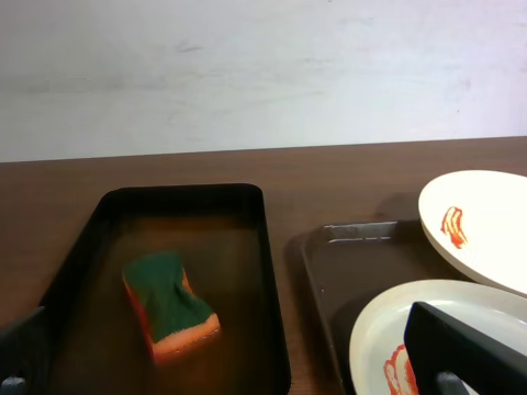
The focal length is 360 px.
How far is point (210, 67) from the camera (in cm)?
55.3
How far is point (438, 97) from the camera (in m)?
0.592
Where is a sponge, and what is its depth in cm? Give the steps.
Pixel: (179, 319)
Opposite edges: (137, 316), (193, 294)
Size in pixels = sqrt((193 - 137)^2 + (316 - 294)^2) = 60 px
True size ≈ 4.8 cm
Distance = focal length * true size / size in pixels = 360 * 4.8 / 60 = 28.8 cm
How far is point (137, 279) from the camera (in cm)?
31.2
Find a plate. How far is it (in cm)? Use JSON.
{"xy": [501, 218], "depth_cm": 39.0}
